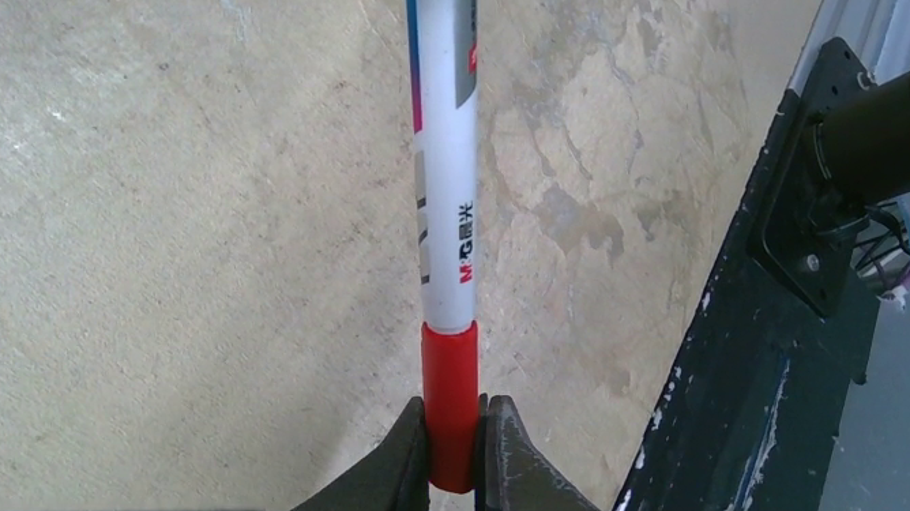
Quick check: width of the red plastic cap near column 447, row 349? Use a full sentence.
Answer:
The breadth of the red plastic cap near column 447, row 349 is about 11mm.
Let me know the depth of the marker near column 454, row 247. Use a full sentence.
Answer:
The marker near column 454, row 247 sits 97mm from the camera.
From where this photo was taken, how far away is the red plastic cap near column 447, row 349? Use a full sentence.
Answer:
From where the picture was taken, the red plastic cap near column 447, row 349 is about 108mm away.
